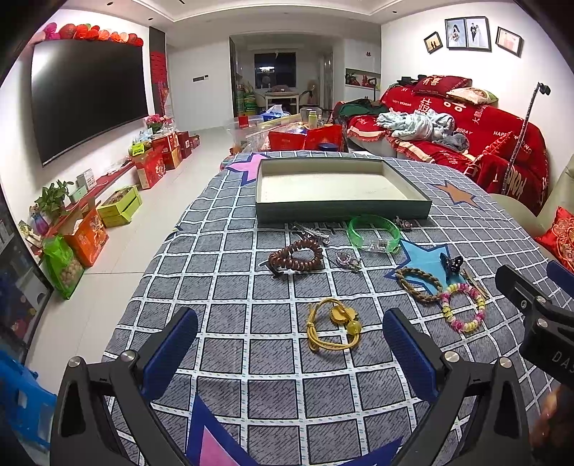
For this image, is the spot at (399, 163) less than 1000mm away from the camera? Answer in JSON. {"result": true}
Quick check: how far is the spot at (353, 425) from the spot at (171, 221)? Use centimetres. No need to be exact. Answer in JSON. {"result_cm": 157}
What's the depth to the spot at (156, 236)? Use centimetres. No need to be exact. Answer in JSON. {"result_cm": 126}
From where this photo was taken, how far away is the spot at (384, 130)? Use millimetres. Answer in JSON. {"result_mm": 1673}
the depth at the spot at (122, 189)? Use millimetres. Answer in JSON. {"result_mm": 1513}
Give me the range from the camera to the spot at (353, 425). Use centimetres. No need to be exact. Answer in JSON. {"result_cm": 11}
